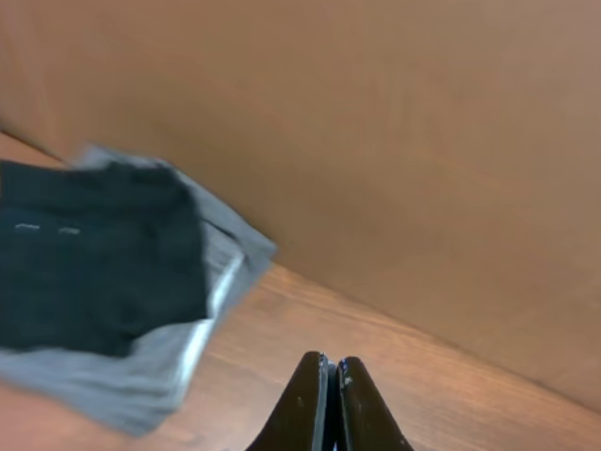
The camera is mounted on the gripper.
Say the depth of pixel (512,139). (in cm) 36
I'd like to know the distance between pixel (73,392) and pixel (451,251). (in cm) 42
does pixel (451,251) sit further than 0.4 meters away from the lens yes
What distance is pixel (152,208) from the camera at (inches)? 18
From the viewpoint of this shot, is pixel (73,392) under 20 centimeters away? no
